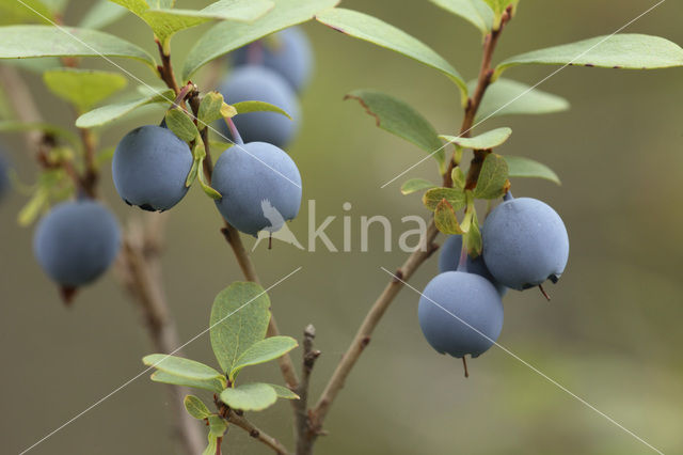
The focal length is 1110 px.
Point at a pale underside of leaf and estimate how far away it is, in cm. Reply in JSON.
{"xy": [388, 40], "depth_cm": 11.8}
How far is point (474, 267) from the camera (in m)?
0.119
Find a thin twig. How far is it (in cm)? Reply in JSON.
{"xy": [410, 261], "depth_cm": 12.4}
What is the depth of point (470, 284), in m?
0.114
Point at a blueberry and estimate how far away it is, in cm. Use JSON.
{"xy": [257, 187], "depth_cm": 11.0}
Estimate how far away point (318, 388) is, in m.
0.129
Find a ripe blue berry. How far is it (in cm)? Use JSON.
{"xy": [525, 244], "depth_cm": 11.3}
